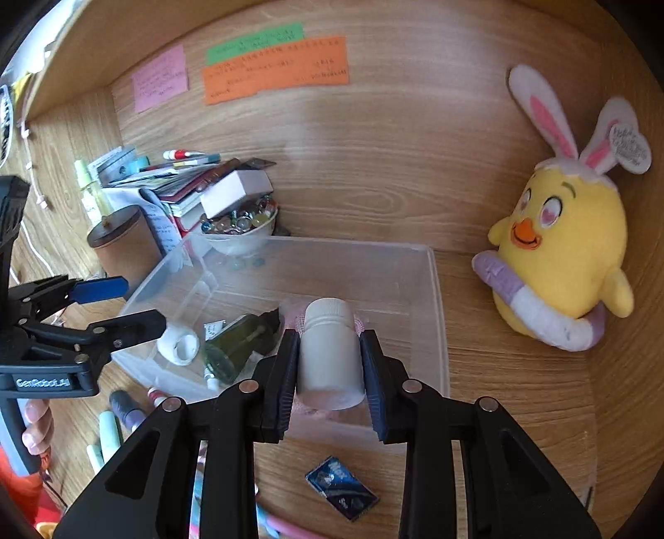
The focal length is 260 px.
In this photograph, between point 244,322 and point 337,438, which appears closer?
point 337,438

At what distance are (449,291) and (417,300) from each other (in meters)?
0.068

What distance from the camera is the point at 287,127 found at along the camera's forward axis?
283 mm

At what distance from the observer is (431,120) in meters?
0.228

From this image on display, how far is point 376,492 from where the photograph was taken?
129mm

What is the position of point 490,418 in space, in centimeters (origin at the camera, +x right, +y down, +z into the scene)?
(4.7, 4.2, 5.5)

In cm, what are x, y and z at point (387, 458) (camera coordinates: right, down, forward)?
(4.4, 13.4, 14.9)

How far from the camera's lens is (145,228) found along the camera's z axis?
0.894 ft

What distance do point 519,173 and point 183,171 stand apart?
40.4cm

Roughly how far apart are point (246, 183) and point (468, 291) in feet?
0.965

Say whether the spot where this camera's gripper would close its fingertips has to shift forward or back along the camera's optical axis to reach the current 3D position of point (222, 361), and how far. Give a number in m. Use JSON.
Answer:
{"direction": "forward", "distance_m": 0.041}

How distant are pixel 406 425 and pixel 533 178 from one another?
0.251m

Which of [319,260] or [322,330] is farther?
[319,260]

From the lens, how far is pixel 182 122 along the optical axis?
0.307m

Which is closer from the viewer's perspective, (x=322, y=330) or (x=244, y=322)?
(x=322, y=330)

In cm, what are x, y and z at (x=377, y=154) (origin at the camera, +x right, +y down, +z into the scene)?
(6.0, -14.3, 27.6)

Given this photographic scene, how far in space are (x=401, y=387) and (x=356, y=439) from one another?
8.8 centimetres

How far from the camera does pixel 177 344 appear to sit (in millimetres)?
200

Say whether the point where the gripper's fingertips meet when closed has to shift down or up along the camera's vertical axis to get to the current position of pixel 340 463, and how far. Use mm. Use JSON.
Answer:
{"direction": "down", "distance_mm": 95}

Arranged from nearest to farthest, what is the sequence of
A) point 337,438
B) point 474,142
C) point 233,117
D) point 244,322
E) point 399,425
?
point 399,425, point 337,438, point 244,322, point 474,142, point 233,117

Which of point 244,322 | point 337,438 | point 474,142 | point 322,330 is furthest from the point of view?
point 474,142

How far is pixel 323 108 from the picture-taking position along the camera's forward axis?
256mm

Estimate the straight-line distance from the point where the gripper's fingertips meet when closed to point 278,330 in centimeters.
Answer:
10.6

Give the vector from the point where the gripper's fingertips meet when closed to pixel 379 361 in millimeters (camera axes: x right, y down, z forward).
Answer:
(18, -5, -39)

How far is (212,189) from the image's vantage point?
0.288 m

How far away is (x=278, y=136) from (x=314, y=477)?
1.189 feet

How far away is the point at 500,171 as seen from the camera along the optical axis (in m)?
0.233
